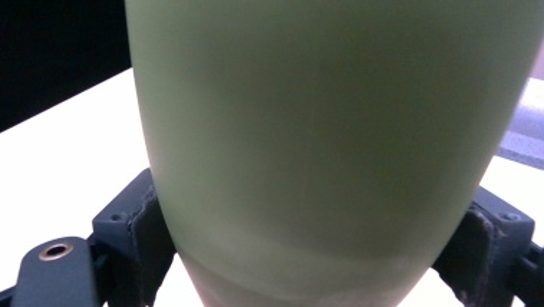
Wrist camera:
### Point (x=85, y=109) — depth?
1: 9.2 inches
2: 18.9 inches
2

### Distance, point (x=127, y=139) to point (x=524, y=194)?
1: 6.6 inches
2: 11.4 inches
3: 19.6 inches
3

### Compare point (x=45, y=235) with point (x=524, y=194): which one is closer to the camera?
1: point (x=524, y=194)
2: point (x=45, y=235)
2

